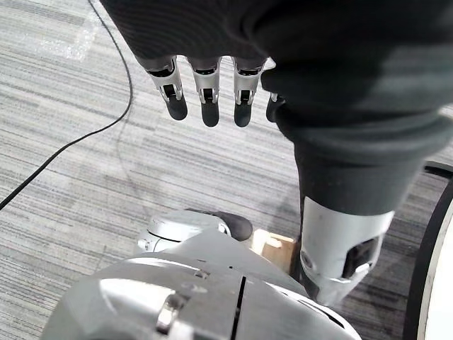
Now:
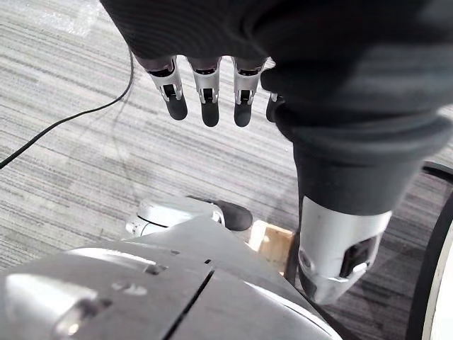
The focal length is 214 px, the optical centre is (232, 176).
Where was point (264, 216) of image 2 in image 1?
[264, 225]
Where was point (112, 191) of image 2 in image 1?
[113, 208]
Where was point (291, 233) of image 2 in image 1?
[293, 240]
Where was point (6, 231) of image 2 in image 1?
[12, 253]
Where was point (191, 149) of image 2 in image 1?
[189, 162]
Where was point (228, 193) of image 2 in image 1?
[227, 204]
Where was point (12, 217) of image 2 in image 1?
[18, 239]
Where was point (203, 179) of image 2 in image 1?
[202, 191]
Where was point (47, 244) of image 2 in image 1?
[52, 263]
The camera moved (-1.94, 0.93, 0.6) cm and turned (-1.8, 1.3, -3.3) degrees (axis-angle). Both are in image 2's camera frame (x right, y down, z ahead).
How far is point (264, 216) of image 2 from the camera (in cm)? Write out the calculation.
Same point in image 1: (264, 225)
Lens distortion: small
With the camera's turn undone = (264, 225) rotated by (1.8, -1.3, 3.3) degrees = (256, 219)
Shift in x = 256 - 264 = -8 px, too small to triangulate
Depth by eye ≈ 55.6 cm
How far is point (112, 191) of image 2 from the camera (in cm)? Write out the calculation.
Same point in image 1: (113, 208)
Lens distortion: small
With the camera's turn undone = (113, 208) rotated by (1.8, -1.3, 3.3) degrees = (106, 194)
Shift in x = 106 - 112 = -6 px, too small to triangulate
Depth by eye ≈ 54.1 cm
